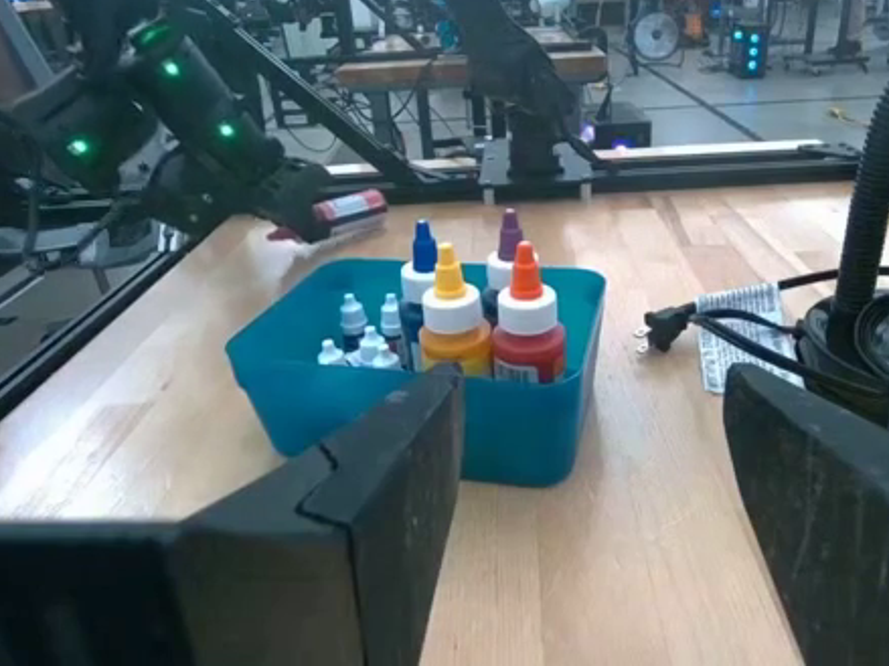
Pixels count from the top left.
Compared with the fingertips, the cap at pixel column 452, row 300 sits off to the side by 4.8 cm to the left.
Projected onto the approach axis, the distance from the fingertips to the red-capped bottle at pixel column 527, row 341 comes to 17.7 cm.
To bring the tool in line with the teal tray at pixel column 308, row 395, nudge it left.
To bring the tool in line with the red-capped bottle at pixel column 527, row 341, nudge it left.
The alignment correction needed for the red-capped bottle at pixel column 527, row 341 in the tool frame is 1.4 cm to the left and 6.5 cm down.
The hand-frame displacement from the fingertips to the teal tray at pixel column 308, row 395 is 12.1 cm to the left, 9.8 cm down and 18.7 cm forward.
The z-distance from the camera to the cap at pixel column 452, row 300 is 29.6 cm.
